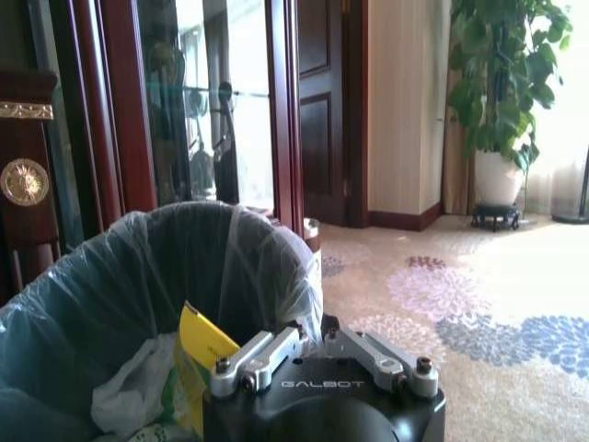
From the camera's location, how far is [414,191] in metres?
2.18

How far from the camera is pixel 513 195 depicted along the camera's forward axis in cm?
206.7

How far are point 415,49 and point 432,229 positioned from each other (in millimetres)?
969

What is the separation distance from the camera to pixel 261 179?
860 mm

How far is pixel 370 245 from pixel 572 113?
5.964 ft

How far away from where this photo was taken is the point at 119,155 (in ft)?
1.72

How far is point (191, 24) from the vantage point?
0.69 m

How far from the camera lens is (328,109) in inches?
93.20

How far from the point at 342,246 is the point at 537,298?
1024mm

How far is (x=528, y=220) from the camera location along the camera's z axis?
2.29 meters

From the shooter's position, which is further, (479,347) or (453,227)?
(453,227)

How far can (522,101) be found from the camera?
187.2 centimetres

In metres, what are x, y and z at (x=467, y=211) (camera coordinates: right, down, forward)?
(1.439, -0.098, 2.506)

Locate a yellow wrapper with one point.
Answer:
(204, 354)

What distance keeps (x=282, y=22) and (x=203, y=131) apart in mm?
320

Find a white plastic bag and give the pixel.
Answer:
(129,391)

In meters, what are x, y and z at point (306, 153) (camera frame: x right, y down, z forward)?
(0.083, -0.469, 2.547)

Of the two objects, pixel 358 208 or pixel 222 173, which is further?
pixel 358 208

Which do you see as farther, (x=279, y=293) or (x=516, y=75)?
(x=516, y=75)
